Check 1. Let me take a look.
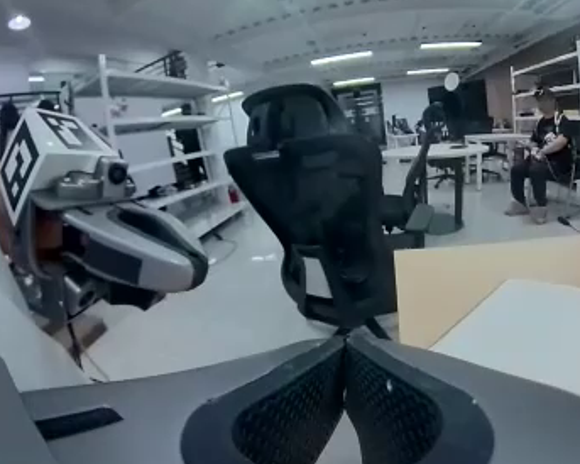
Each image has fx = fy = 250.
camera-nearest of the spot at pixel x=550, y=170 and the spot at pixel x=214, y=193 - the spot at pixel x=550, y=170
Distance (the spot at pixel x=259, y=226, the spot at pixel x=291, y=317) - 1.9 metres
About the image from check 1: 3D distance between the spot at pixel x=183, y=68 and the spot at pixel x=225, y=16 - 1.0 metres
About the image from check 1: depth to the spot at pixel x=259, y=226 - 3.2 metres
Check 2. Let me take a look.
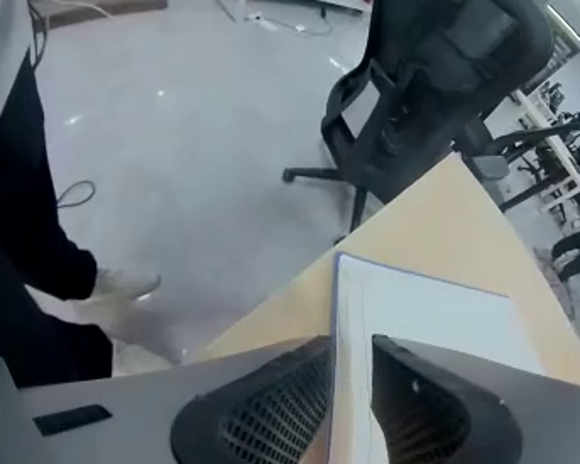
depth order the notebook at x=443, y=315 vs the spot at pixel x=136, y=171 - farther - the spot at pixel x=136, y=171
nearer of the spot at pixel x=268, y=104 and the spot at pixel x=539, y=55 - the spot at pixel x=539, y=55
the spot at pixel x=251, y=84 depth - 1.4 metres
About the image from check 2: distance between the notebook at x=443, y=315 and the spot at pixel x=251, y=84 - 1.5 metres
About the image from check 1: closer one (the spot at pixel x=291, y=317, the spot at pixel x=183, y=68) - the spot at pixel x=291, y=317
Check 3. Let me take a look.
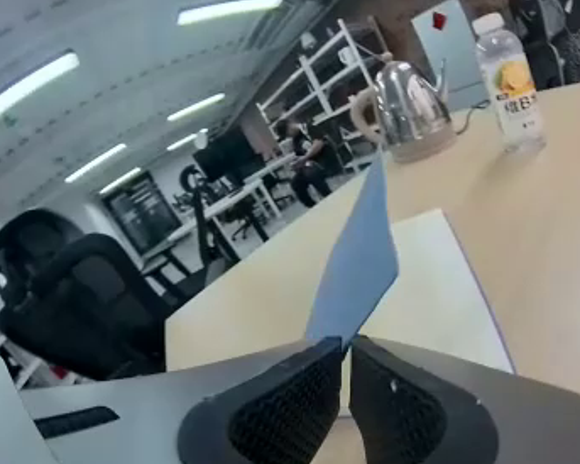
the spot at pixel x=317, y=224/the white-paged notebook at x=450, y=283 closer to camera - the white-paged notebook at x=450, y=283
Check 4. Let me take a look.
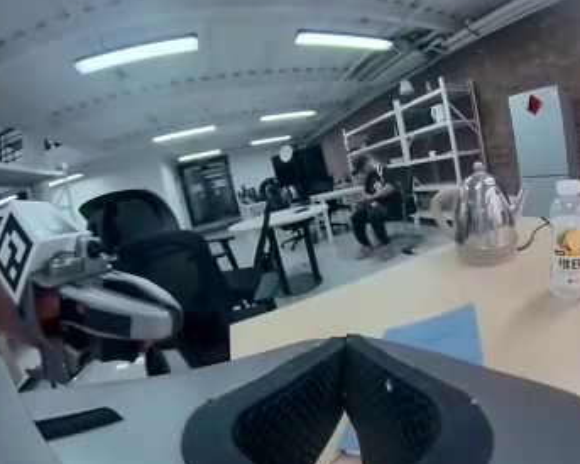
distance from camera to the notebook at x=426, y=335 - 0.3 metres
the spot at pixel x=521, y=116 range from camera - 1.7 metres
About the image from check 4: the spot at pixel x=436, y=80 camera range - 3.1 metres
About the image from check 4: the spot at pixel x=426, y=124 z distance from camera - 3.3 metres
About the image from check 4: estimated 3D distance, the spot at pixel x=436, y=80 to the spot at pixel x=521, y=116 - 1.9 metres
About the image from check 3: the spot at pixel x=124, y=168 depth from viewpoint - 5.0 metres
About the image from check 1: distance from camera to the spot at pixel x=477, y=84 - 3.1 metres
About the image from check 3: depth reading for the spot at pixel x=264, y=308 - 0.3 metres
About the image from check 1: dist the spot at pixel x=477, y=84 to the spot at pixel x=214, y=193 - 4.6 metres
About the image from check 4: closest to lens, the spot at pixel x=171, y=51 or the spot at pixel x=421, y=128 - the spot at pixel x=171, y=51
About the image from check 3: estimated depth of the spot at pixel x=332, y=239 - 0.4 metres
